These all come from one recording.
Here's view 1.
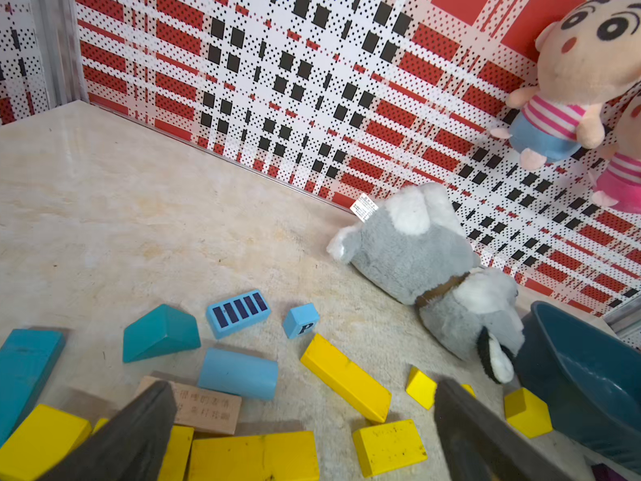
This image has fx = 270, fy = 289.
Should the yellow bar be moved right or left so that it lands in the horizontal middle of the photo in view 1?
right
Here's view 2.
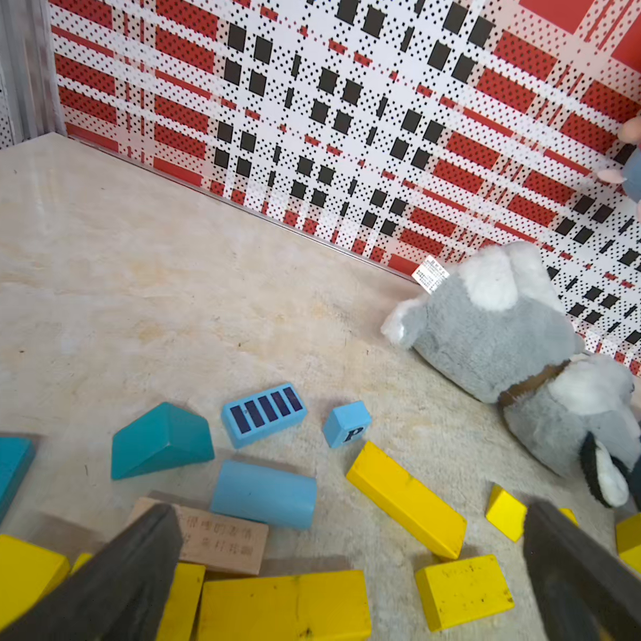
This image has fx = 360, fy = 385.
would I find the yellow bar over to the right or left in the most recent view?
left
